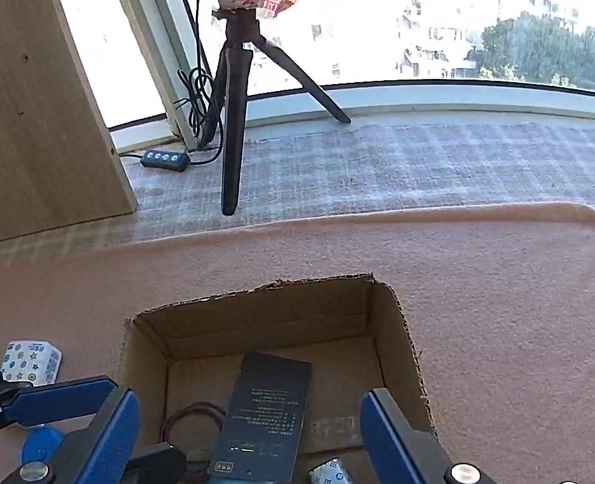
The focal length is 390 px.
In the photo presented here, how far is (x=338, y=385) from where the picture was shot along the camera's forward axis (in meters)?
0.249

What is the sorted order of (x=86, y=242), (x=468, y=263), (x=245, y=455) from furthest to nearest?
(x=86, y=242) > (x=468, y=263) > (x=245, y=455)

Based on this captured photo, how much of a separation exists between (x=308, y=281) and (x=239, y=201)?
0.606ft

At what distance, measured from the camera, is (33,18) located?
0.864 ft

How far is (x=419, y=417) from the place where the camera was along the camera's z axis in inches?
7.21

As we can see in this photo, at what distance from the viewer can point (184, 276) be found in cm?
33.6

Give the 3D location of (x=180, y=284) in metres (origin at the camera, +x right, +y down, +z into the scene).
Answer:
(-0.102, 0.037, 0.330)

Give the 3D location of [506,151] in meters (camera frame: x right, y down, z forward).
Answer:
(0.246, -0.111, 0.406)

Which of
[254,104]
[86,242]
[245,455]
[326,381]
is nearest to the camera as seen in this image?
[245,455]

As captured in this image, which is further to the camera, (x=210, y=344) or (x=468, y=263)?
(x=468, y=263)

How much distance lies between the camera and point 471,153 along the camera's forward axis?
408 mm

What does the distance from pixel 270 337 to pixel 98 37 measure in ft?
1.420

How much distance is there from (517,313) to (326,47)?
374 millimetres

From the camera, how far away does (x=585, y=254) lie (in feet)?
0.975

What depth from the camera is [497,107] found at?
0.455 m

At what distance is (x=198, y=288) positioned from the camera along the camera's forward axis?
1.069ft

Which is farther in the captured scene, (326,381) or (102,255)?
(102,255)

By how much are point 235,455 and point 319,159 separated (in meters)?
0.314

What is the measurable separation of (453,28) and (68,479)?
1.809 feet

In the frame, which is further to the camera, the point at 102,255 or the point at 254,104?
the point at 254,104

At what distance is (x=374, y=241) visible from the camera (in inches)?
13.21

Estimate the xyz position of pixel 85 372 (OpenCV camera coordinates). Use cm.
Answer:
(-17.7, 10.7, 28.2)

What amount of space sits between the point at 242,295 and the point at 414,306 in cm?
13.6
